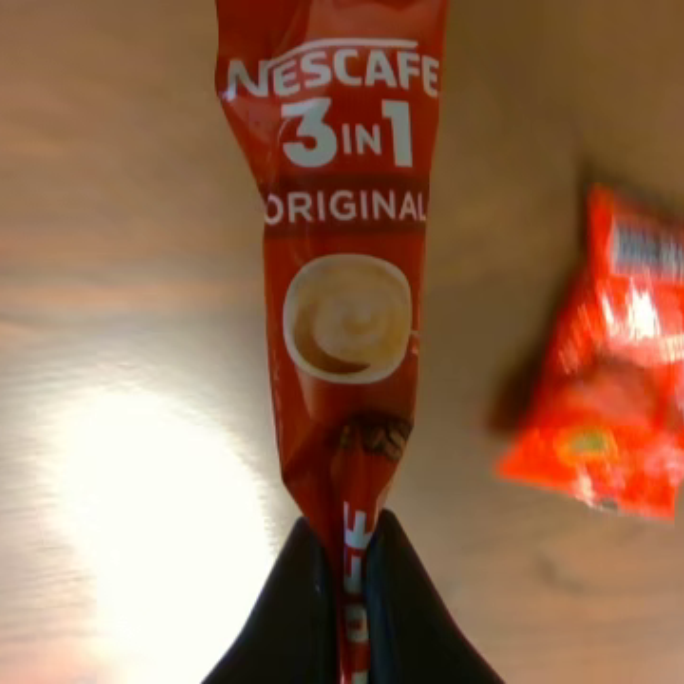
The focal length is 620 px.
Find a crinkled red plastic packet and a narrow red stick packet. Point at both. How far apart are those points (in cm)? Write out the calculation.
Crinkled red plastic packet: pixel (650, 331), depth ~ 32.3 cm
Narrow red stick packet: pixel (329, 63), depth ~ 8.4 cm
Difference across the image ~ 17.0 cm
Depth difference = 32.3 - 8.4 = 23.9 cm
Distance = sqrt(difference across the image**2 + depth difference**2) = sqrt(17.0**2 + 23.9**2) = 29.3 cm
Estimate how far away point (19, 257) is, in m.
0.281
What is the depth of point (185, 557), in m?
0.337
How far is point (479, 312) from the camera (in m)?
0.325
